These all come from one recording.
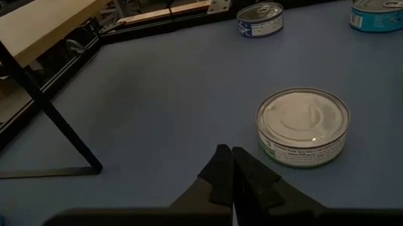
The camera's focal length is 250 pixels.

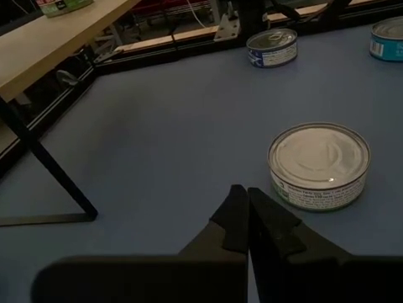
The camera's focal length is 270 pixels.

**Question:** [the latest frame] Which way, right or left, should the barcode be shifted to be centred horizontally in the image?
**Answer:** Left.

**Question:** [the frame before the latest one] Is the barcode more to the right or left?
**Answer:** Right.

